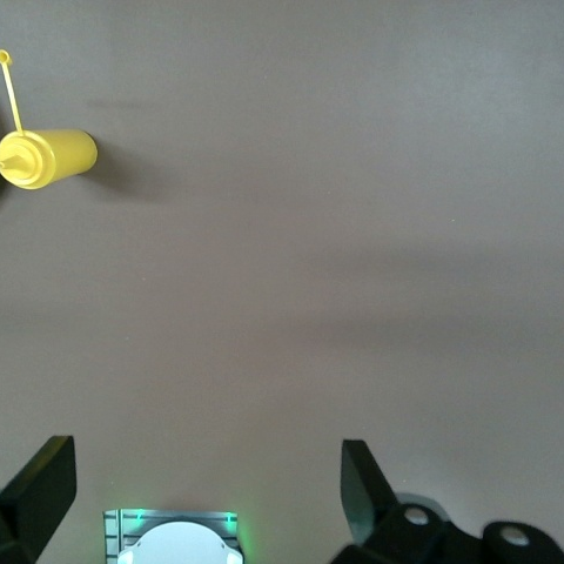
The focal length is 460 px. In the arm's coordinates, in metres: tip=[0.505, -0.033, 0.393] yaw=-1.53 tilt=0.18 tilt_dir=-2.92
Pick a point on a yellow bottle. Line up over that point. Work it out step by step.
Yellow bottle: at (46, 158)
Spot straight below the gripper: (219, 238)
Gap right in the image ≈ -0.138 m
Gap up in the image ≈ 0.098 m
Image right, in the arm's axes = (cos(yaw), sin(yaw)) = (cos(-1.53), sin(-1.53)) = (0.041, -0.999)
Image up, in the arm's axes = (-sin(yaw), cos(yaw)) = (0.999, 0.041)
Move = gap right × image right + gap up × image up = -0.138 × (0.041, -0.999) + 0.098 × (0.999, 0.041) = (0.092, 0.142) m
New position = tip + move = (0.505, -0.033) + (0.092, 0.142) = (0.597, 0.109) m
Distance to move = √(0.092² + 0.142²) = 0.169 m
Lined up before moving (within 0.02 m)? 0.169 ≥ 0.02, so no
